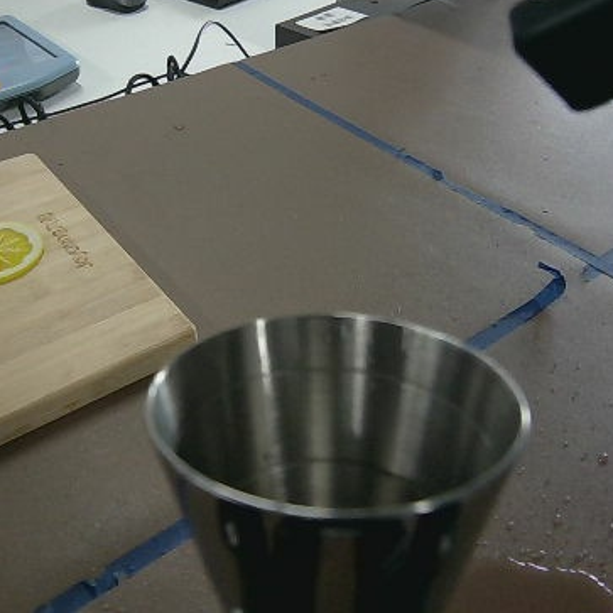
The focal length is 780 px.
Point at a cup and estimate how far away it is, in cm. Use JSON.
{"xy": [341, 451], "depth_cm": 13.4}
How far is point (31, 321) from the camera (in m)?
0.423
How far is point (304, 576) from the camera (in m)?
0.090
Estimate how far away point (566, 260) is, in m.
0.487
